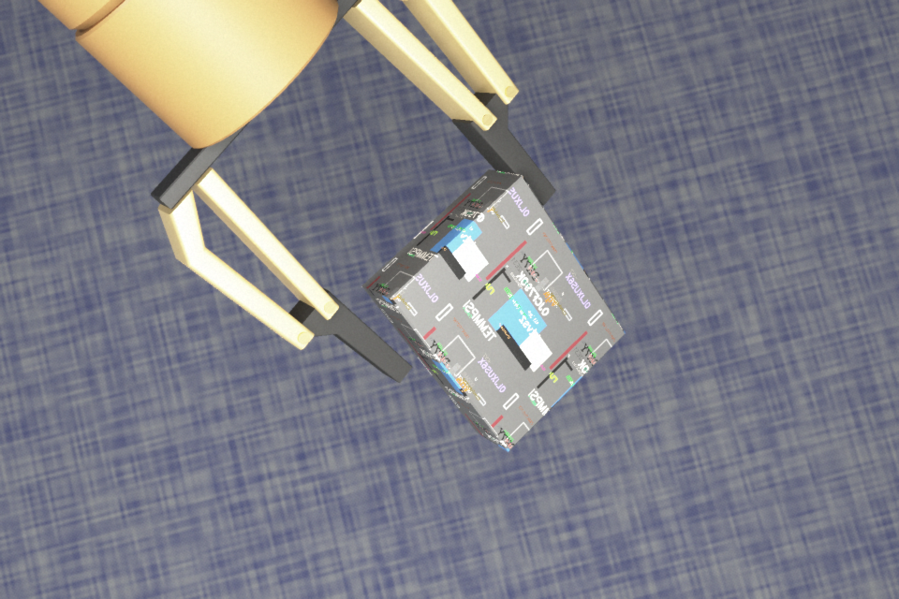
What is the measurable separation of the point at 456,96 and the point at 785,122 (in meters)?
0.438

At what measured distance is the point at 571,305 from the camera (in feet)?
1.494

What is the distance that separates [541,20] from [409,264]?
416 mm

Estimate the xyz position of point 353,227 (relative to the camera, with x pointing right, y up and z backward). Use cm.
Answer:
(-6.8, 5.1, -76.8)

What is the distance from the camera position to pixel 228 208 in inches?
15.02

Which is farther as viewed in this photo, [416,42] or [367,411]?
[367,411]

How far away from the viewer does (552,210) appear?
0.770m

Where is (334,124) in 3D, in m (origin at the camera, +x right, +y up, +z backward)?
(-0.083, 0.126, -0.778)

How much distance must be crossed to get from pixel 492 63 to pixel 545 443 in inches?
15.05

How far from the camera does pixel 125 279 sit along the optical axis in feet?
2.501

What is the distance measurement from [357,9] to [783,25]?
49.3 centimetres

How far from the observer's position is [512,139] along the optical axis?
433 millimetres

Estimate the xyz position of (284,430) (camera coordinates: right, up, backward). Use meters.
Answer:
(-0.114, -0.091, -0.748)

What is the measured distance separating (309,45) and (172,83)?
0.046 meters

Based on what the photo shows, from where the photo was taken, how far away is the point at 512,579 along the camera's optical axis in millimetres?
735

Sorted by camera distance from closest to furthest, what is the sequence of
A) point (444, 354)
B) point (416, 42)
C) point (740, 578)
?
point (416, 42) < point (444, 354) < point (740, 578)

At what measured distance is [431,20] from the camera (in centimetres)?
41.4

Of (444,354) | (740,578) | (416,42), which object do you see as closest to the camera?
(416,42)

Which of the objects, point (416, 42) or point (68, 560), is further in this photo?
point (68, 560)

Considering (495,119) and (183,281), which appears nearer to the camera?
(495,119)

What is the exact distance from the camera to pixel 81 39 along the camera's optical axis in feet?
1.162

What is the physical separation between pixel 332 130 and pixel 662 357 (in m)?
0.284

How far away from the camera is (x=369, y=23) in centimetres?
39.7
